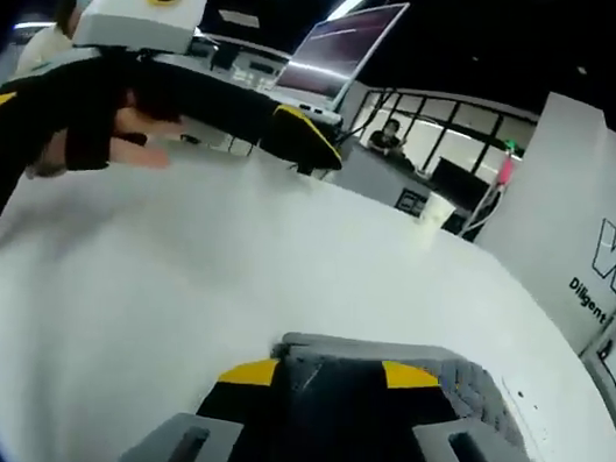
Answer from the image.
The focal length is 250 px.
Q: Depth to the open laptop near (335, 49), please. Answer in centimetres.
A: 36.2cm
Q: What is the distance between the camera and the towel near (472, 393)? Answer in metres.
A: 0.109m
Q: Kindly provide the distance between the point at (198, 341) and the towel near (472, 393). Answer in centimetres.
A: 17.6cm
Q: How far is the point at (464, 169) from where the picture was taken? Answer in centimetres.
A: 296.8cm
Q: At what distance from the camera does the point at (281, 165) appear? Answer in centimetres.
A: 49.4cm
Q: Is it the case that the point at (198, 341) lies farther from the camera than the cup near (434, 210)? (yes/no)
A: No
